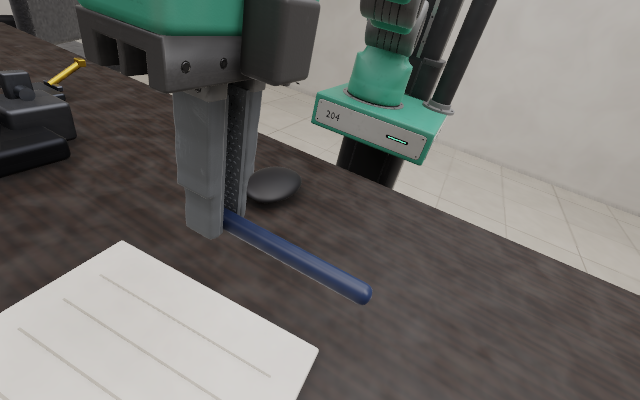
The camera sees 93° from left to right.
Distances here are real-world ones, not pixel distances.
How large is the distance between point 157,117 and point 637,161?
12.605 feet

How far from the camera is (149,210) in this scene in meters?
0.45

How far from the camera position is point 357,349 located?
0.34m

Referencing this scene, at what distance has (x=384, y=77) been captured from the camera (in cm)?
71.1

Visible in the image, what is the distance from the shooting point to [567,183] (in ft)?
10.10

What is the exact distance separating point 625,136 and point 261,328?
3745 millimetres

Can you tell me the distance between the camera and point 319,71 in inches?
147.22

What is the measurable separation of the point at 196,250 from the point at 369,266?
0.801ft

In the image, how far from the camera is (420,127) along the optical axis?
26.30 inches

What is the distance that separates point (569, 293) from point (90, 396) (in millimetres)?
646

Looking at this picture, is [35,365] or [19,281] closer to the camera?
[35,365]

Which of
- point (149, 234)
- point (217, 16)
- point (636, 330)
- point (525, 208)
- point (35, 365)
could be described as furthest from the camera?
point (525, 208)

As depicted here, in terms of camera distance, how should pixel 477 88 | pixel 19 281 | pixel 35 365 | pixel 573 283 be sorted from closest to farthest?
pixel 35 365, pixel 19 281, pixel 573 283, pixel 477 88

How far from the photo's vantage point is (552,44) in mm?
2693

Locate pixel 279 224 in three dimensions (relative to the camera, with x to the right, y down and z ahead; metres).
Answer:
(-0.065, 0.039, 0.489)

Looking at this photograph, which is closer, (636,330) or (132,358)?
(132,358)

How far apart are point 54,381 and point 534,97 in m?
3.66

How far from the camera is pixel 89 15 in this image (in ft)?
0.38

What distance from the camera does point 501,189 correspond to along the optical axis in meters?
2.77

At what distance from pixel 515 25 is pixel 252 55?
11.491ft

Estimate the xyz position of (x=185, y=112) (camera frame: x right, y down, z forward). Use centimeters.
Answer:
(-7.0, -4.6, 16.0)

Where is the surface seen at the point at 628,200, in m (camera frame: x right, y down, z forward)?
(2.933, 0.005, 2.915)

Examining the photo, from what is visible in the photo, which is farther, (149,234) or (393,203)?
(393,203)
